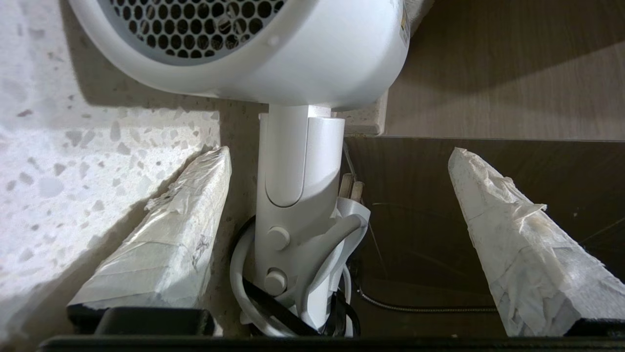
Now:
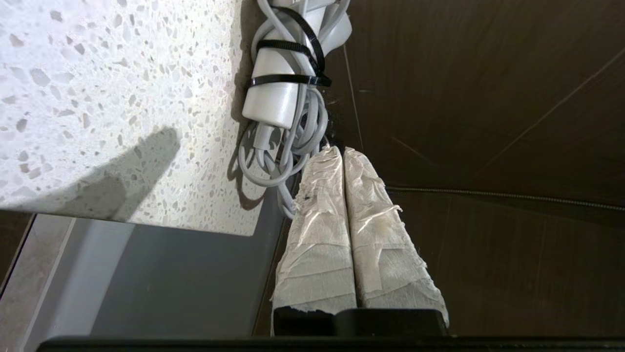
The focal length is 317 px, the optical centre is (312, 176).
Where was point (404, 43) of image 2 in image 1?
[446, 185]
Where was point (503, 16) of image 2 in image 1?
[567, 169]
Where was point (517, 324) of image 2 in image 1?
out of view
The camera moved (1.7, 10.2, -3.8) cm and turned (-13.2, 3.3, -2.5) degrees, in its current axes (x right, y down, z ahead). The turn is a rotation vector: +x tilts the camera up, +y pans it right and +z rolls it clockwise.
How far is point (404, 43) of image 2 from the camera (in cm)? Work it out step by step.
In image 1: (446, 185)
Lens distortion: small
Without the rotation = (446, 185) rotated by (13.2, -3.3, 2.5) degrees = (428, 117)
Disparity in y = 117 − 43 = 74 px
Pixels from centre = 117 − 176 = -59 px
Depth = (focal length × move down − pixels from centre × move ahead) / disparity = (317 × 10.2 − (-59) × (-3.8)) / 74 = (3233.4 − 224.2) / 74 = 3009.2 / 74 = 40.7 cm
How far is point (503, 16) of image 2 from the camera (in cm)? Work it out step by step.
In image 1: (567, 169)
Lens distortion: small
Without the rotation = (567, 169) rotated by (13.2, -3.3, 2.5) degrees = (546, 107)
Disparity in y = 107 − 16 = 91 px
Pixels from centre = 107 − 176 = -69 px
Depth = (focal length × move down − pixels from centre × move ahead) / disparity = (317 × 10.2 − (-69) × (-3.8)) / 91 = (3233.4 − 262.2) / 91 = 2971.2 / 91 = 32.7 cm
